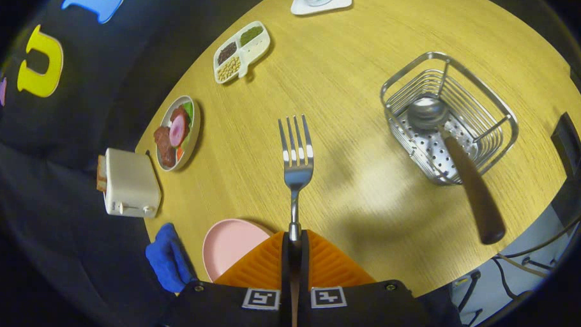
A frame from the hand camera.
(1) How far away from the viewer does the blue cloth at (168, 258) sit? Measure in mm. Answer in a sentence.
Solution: From the lens, the blue cloth at (168, 258) is about 355 mm away.
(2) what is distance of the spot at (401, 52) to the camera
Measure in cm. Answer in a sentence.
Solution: The range from the camera to the spot at (401, 52) is 23.0 cm.
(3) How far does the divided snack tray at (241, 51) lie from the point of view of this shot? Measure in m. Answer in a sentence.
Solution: In camera coordinates, the divided snack tray at (241, 51) has a depth of 0.400 m.
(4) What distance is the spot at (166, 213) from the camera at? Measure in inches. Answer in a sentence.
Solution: The distance between the lens and the spot at (166, 213) is 18.6 in.
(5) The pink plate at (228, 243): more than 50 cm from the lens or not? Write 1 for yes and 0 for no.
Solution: 0
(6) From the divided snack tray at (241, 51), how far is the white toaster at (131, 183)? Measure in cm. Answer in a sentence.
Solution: Measured point to point, the divided snack tray at (241, 51) and the white toaster at (131, 183) are 45.9 cm apart.
